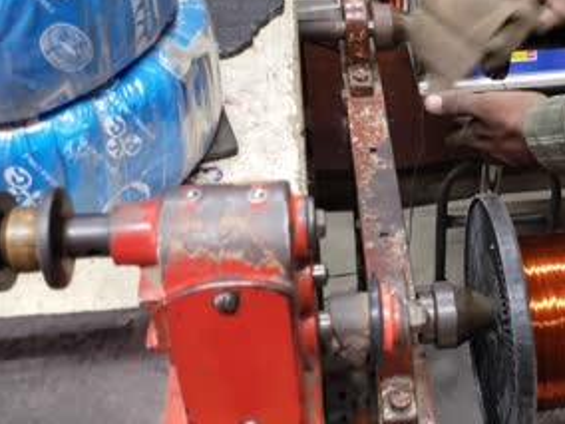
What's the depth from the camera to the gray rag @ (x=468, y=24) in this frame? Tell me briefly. Roughly 1.257 m.
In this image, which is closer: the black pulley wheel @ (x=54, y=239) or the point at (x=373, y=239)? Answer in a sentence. It's the black pulley wheel @ (x=54, y=239).
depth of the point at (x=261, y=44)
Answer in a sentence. The point at (x=261, y=44) sits about 1.253 m away.
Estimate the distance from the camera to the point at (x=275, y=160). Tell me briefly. About 1.138 m from the camera.
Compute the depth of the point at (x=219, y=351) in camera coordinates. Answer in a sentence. I'd estimate 0.879 m.
